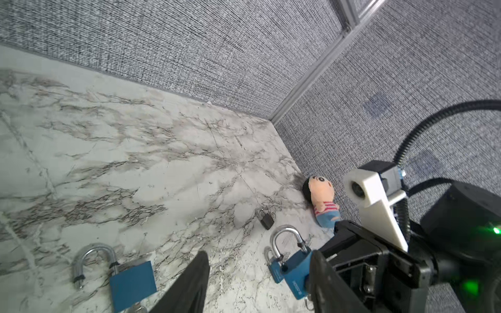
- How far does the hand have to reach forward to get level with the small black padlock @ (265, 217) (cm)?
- 27.1 cm.
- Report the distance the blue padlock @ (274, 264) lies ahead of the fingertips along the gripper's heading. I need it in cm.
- 17.9 cm.
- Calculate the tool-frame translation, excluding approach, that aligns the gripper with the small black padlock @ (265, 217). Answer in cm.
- 2.2 cm right, then 23.0 cm down.
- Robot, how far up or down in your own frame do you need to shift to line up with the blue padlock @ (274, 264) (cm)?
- 26.4 cm down.
